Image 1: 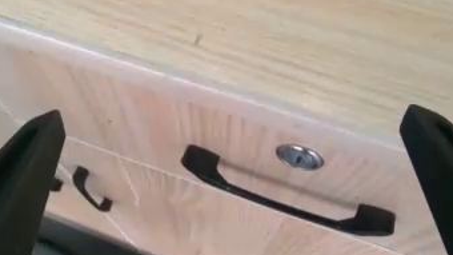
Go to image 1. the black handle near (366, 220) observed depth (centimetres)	26.9
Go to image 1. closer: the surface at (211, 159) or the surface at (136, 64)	surface at (136, 64)
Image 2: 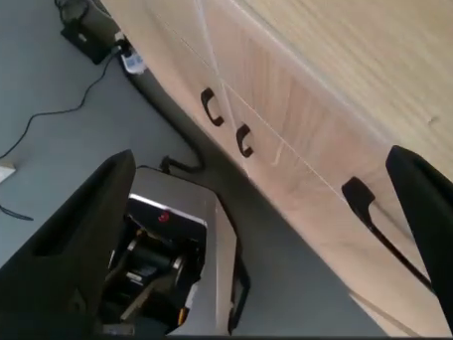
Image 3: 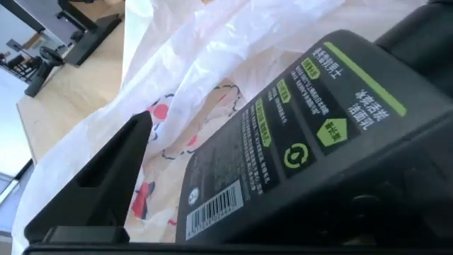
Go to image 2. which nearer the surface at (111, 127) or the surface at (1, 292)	surface at (1, 292)
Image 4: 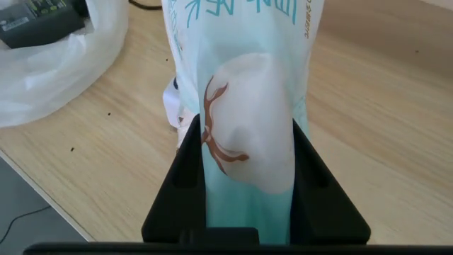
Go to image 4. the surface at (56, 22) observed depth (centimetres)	31.1
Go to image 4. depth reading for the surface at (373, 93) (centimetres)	27.5
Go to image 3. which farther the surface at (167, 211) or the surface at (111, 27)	surface at (111, 27)
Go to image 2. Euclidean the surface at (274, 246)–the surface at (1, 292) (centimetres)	100.7
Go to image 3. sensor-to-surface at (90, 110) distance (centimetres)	37.3
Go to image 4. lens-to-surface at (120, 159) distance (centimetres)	22.9
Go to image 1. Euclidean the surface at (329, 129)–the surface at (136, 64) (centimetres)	9.8
